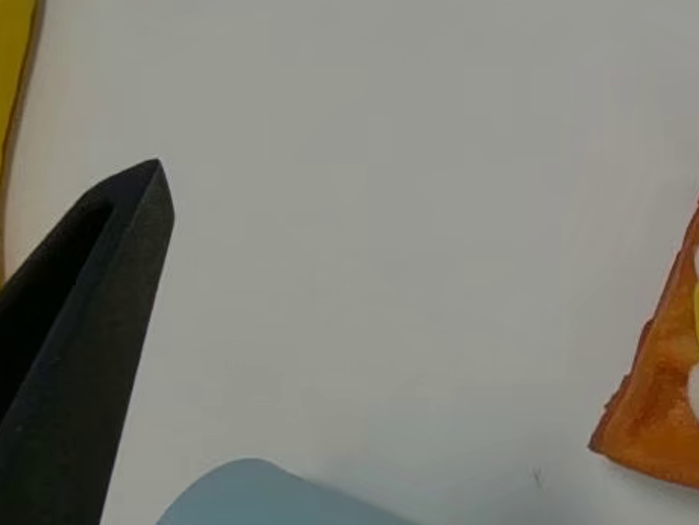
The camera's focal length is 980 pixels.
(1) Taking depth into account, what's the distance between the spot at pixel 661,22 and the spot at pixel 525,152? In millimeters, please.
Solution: 49
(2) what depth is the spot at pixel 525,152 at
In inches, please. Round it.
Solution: 10
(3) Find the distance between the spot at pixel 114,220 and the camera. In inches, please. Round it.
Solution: 4
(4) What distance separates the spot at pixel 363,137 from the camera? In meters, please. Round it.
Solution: 0.29
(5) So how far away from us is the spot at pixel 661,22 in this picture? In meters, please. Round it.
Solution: 0.23
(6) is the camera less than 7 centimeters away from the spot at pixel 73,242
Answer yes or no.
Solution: No.
